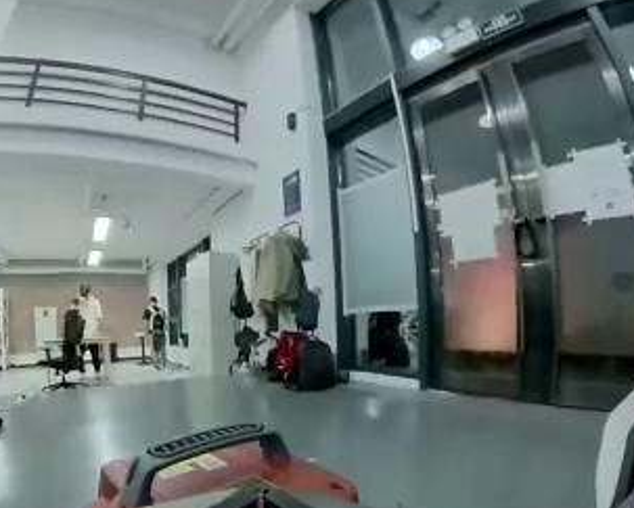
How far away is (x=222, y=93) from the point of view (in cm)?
436.3

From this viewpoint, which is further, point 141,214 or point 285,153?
point 141,214

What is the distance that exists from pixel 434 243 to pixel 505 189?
2.245 ft

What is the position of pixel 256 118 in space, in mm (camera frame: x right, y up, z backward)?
(-761, 1859, -4227)

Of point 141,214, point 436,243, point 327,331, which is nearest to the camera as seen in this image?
point 436,243

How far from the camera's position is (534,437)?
49.56 inches

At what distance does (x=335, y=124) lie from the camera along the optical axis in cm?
349.8

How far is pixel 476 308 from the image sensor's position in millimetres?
2284

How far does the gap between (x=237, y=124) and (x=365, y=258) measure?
275.3 centimetres

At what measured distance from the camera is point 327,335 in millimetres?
3121

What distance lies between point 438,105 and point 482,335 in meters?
1.90

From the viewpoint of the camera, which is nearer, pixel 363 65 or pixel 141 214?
pixel 363 65

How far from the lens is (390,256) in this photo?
2936mm

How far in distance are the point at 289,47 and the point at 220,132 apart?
1.41 m

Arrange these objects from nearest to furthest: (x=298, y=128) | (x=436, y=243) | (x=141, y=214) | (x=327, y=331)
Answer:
(x=436, y=243) → (x=327, y=331) → (x=298, y=128) → (x=141, y=214)

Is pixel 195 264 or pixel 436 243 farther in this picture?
pixel 195 264

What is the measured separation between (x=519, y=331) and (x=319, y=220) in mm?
2049

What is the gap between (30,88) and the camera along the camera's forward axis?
263.4cm

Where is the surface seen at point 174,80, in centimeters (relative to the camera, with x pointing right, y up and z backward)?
(-177.8, 242.4, -389.6)

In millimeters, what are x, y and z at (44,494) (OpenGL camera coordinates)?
(-892, -757, -594)

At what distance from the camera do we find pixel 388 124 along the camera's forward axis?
3.16 m

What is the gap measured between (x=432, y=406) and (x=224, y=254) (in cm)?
317.9

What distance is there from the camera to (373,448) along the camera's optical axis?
1.25m
